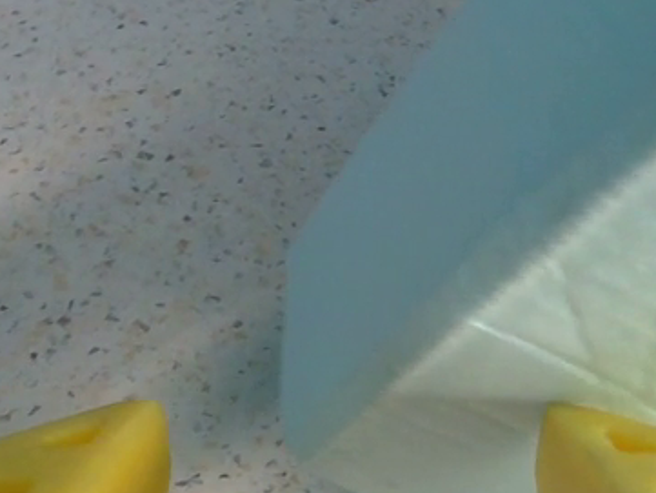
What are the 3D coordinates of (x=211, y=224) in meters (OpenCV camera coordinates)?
(-0.037, -0.007, 0.225)

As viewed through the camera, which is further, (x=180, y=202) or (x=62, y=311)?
(x=180, y=202)

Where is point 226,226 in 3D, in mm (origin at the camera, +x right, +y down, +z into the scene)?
(-32, -7, 226)

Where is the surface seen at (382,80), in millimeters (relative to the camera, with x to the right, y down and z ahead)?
(22, -66, 276)

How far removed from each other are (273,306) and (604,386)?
141 mm

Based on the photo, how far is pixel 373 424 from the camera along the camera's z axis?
4.15 inches

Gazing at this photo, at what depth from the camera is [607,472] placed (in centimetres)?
7.3

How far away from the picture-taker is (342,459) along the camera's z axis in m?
0.116

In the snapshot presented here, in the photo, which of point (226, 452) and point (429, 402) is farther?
point (226, 452)

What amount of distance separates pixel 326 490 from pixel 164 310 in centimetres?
6.8

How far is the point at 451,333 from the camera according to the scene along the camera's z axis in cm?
8.6

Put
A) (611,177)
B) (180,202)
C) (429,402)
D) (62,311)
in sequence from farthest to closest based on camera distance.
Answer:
(180,202) > (62,311) > (429,402) > (611,177)

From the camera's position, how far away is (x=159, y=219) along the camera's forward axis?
219 millimetres

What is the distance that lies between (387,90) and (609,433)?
0.693ft

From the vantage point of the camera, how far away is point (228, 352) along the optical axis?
8.25 inches

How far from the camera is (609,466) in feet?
0.243

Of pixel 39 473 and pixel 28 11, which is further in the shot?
pixel 28 11

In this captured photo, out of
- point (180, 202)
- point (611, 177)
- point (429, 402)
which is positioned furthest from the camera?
point (180, 202)

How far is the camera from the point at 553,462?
0.090 metres

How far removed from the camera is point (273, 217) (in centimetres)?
23.3

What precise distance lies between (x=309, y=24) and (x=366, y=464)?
201mm

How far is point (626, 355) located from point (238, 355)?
0.464ft

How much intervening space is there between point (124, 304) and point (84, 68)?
0.083 m
